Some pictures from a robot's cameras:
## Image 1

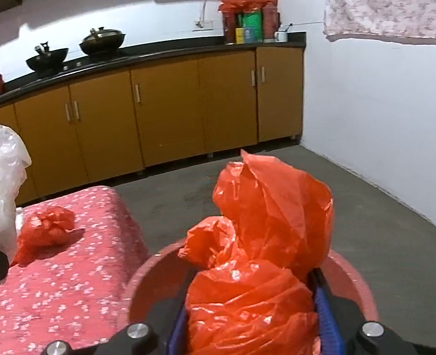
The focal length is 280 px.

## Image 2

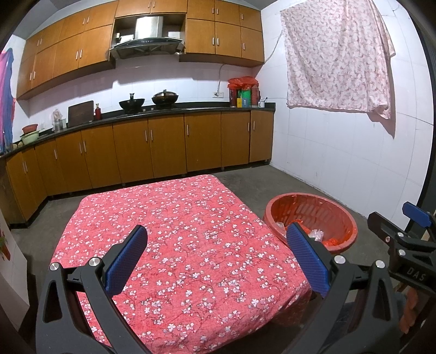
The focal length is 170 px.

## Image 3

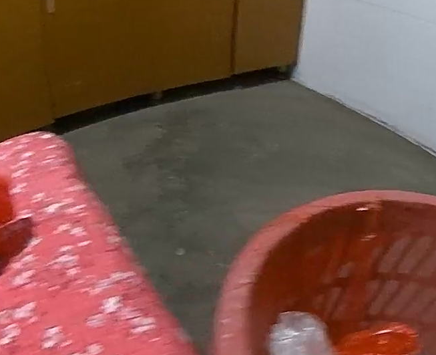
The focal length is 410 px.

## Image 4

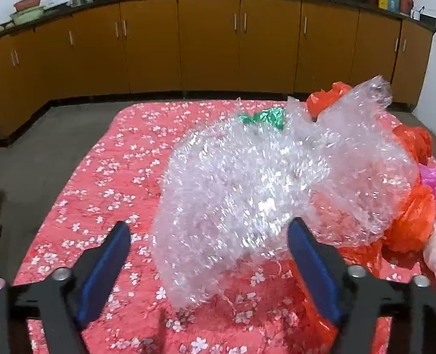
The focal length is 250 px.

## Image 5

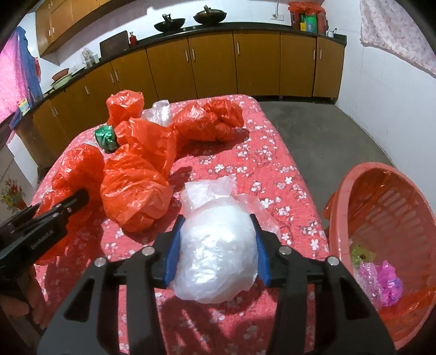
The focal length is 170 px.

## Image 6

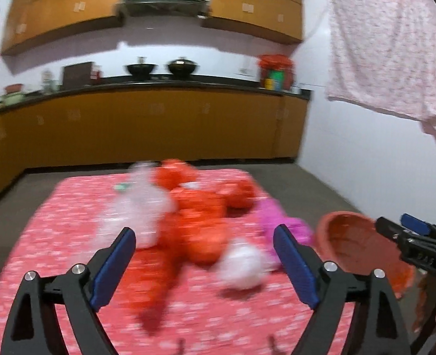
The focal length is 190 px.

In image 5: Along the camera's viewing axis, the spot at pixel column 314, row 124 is 1.1 m out.
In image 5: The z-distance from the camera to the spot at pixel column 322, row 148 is 0.9 m.
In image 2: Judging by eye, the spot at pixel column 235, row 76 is 2.2 m from the camera.
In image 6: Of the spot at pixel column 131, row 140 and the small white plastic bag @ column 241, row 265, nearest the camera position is the small white plastic bag @ column 241, row 265.
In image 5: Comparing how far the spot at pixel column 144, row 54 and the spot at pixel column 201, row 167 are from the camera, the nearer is the spot at pixel column 201, row 167.
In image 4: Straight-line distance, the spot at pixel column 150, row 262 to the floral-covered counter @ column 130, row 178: 0.1 m.
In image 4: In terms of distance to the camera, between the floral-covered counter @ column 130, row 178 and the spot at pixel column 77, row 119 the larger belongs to the spot at pixel column 77, row 119.
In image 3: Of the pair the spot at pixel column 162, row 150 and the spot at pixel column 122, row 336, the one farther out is the spot at pixel column 162, row 150.
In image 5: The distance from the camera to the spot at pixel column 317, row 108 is 1.3 m.
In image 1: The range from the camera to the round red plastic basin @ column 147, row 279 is 0.3 m.
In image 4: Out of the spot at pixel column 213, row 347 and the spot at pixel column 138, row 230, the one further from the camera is the spot at pixel column 138, row 230.
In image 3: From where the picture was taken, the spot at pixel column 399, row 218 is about 0.3 m away.
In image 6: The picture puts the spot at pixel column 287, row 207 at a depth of 1.3 m.
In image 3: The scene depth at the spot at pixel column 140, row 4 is 1.5 m.
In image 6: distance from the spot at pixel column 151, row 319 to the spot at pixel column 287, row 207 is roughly 1.3 m
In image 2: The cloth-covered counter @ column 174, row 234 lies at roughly 0.4 m from the camera.
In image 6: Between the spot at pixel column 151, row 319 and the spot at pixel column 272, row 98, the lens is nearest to the spot at pixel column 151, row 319.
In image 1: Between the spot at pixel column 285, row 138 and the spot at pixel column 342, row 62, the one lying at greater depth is the spot at pixel column 285, row 138.
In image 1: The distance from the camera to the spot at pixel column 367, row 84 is 1.3 m.
